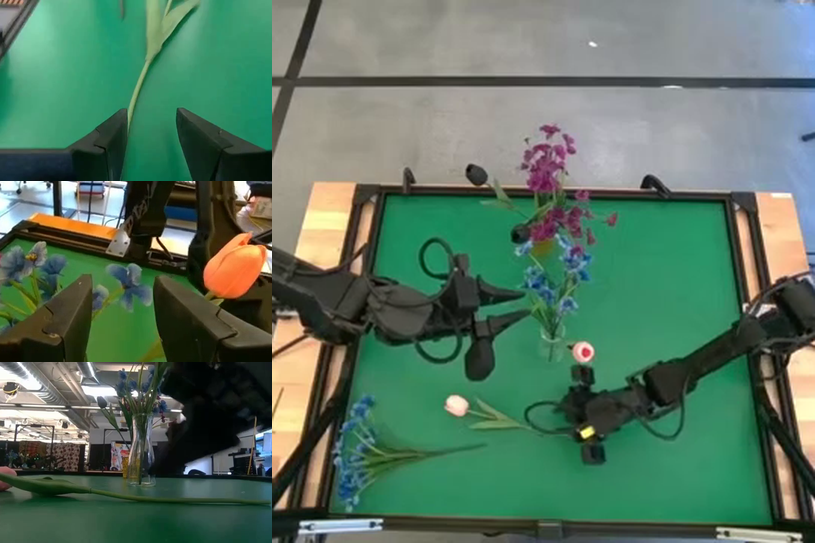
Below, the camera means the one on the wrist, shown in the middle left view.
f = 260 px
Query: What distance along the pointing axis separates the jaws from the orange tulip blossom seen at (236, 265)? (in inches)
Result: Around 2.4 inches forward.
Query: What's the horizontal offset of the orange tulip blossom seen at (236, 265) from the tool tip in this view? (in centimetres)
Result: Maybe 8.3 centimetres right.
